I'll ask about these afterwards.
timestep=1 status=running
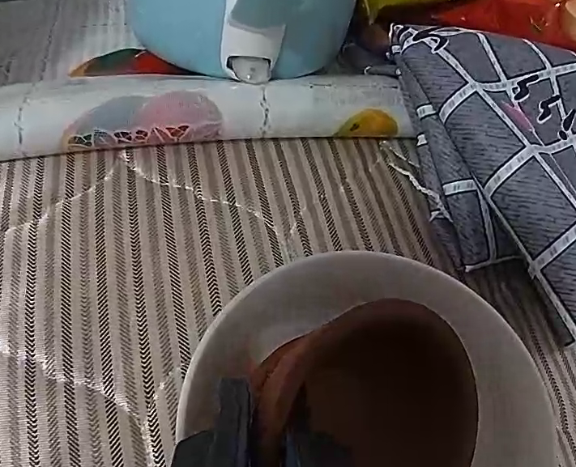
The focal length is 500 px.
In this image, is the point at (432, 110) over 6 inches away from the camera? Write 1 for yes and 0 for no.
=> 1
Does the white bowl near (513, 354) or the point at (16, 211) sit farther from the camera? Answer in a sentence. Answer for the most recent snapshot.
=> When the white bowl near (513, 354) and the point at (16, 211) are compared by camera distance, the farther is the point at (16, 211).
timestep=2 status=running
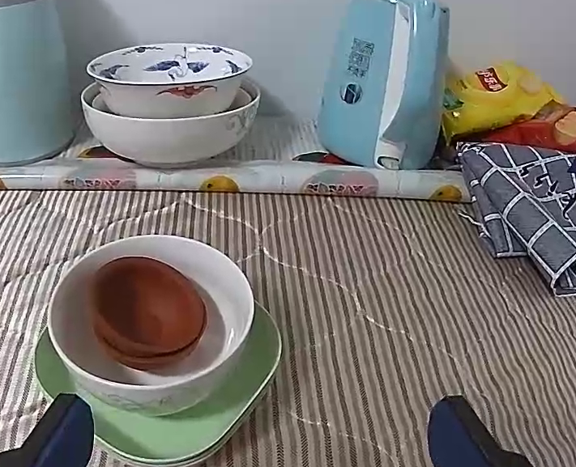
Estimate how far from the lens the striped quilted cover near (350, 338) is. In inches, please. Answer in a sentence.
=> Along the camera's viewing axis, the striped quilted cover near (350, 338) is 14.7 inches out.
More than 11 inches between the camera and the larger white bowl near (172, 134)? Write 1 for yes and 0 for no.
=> 1
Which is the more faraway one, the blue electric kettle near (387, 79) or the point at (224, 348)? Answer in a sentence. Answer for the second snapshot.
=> Between the blue electric kettle near (387, 79) and the point at (224, 348), the greater distance from the camera belongs to the blue electric kettle near (387, 79).
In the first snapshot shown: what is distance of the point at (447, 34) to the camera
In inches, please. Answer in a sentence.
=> From the lens, the point at (447, 34) is about 10.0 inches away.
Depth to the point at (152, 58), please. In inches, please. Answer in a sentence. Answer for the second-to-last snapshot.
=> As far as I can tell, the point at (152, 58) is 11.6 inches from the camera.
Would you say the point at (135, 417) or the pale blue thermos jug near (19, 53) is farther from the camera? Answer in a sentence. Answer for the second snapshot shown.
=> Of the two, the point at (135, 417) and the pale blue thermos jug near (19, 53), the farther is the pale blue thermos jug near (19, 53).
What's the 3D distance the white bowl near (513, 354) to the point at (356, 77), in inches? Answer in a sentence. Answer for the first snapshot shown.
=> The estimated distance from the point at (356, 77) to the white bowl near (513, 354) is 7.2 inches.
